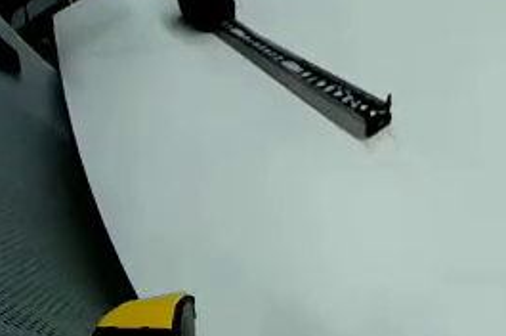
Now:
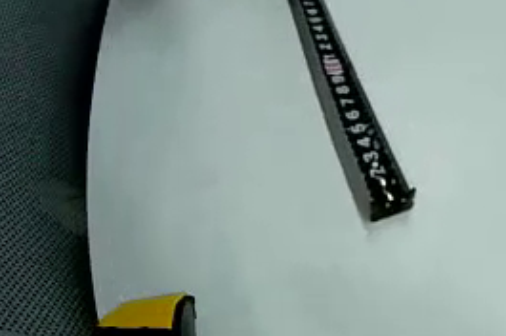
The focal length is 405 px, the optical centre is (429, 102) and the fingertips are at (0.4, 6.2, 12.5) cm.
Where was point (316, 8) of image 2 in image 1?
[257, 41]
